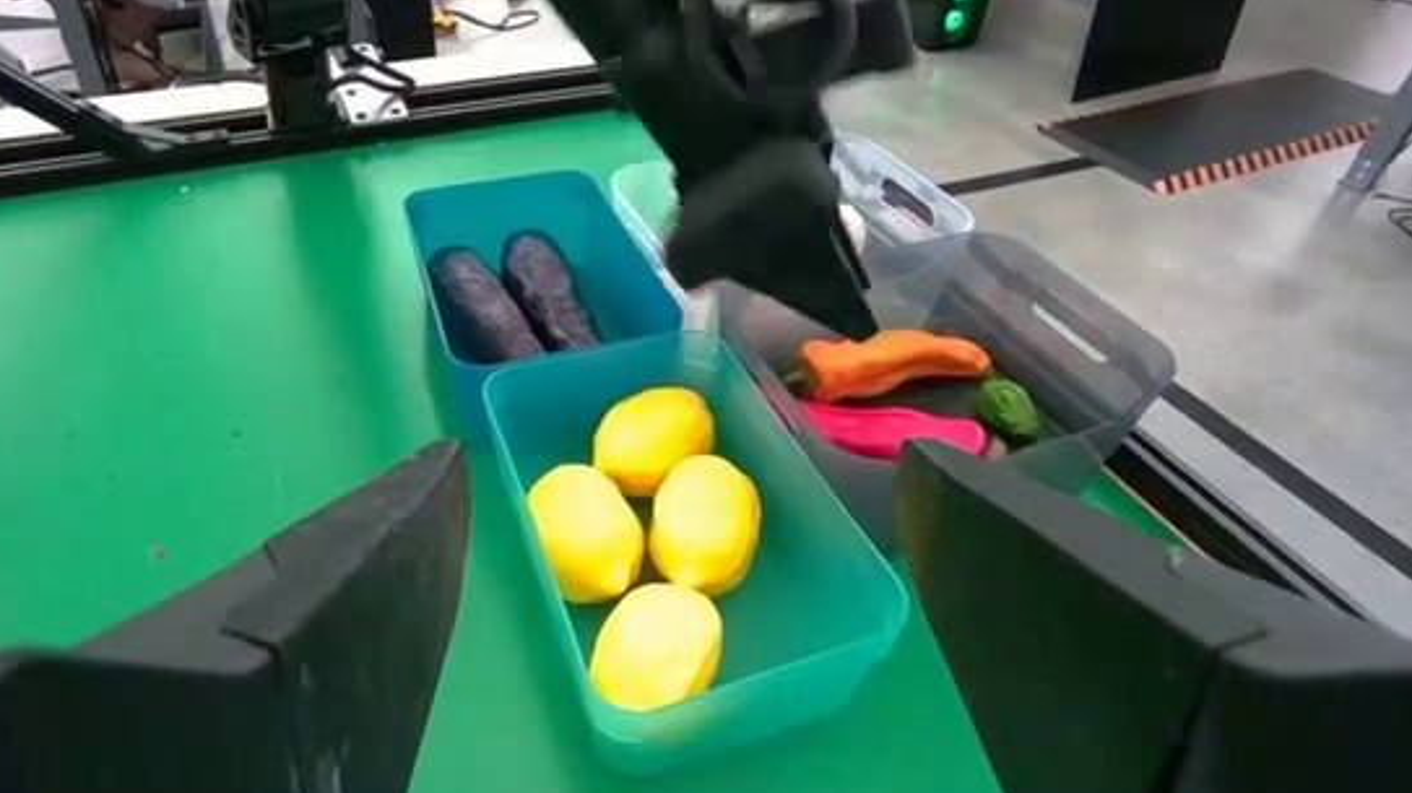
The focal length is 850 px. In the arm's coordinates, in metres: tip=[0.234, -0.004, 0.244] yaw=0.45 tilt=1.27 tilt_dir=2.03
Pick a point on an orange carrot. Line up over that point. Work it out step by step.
Orange carrot: at (890, 360)
Spot straight below the gripper: below the image
Gap right in the image ≈ 0.156 m
Gap up in the image ≈ 0.309 m
Image right, in the arm's axes = (cos(yaw), sin(yaw)) = (cos(0.45), sin(0.45)) = (0.900, 0.435)
Image up, in the arm's axes = (-sin(yaw), cos(yaw)) = (-0.435, 0.900)
Move = gap right × image right + gap up × image up = 0.156 × (0.900, 0.435) + 0.309 × (-0.435, 0.900) = (0.006, 0.346) m
Target = tip + move = (0.234, -0.004) + (0.006, 0.346) = (0.240, 0.342) m
Length of the move = √(0.006² + 0.346²) = 0.346 m
Lined up before moving (within 0.02 m)? 0.346 ≥ 0.02, so no
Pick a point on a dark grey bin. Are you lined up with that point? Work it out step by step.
Dark grey bin: at (1070, 341)
Spot straight below the gripper: below the image
Gap right in the image ≈ 0.250 m
Gap up in the image ≈ 0.299 m
Image right, in the arm's axes = (cos(yaw), sin(yaw)) = (cos(0.45), sin(0.45)) = (0.900, 0.435)
Image up, in the arm's axes = (-sin(yaw), cos(yaw)) = (-0.435, 0.900)
Move = gap right × image right + gap up × image up = 0.250 × (0.900, 0.435) + 0.299 × (-0.435, 0.900) = (0.095, 0.378) m
Target = tip + move = (0.234, -0.004) + (0.095, 0.378) = (0.329, 0.374) m
Length of the move = √(0.095² + 0.378²) = 0.390 m
Lined up (within 0.02 m)? 0.390 ≥ 0.02, so no
